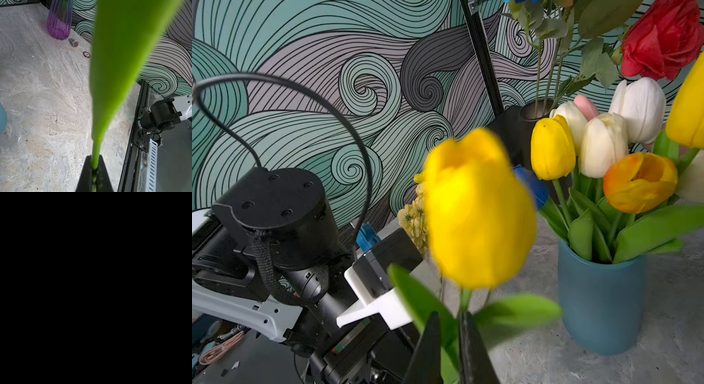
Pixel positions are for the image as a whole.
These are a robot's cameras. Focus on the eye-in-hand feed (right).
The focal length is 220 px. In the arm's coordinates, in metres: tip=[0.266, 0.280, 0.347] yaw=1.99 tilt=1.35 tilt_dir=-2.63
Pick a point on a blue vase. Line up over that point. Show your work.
Blue vase: at (600, 301)
Where the gripper would land: (447, 325)
Error right in the picture ≈ 0.099 m
Error up in the picture ≈ 0.075 m
Picture right, in the arm's axes = (cos(yaw), sin(yaw)) = (cos(1.99), sin(1.99)) = (-0.407, 0.913)
Picture up, in the arm's axes = (-sin(yaw), cos(yaw)) = (-0.913, -0.407)
Move = error right · picture right + error up · picture up = 0.099 · (-0.407, 0.913) + 0.075 · (-0.913, -0.407) = (-0.109, 0.060) m
Target = tip + move = (0.266, 0.280) + (-0.109, 0.060) = (0.157, 0.340) m
Length of the move = √((-0.109)² + 0.060²) = 0.124 m
Already lined up (within 0.02 m)? 0.124 ≥ 0.02, so no
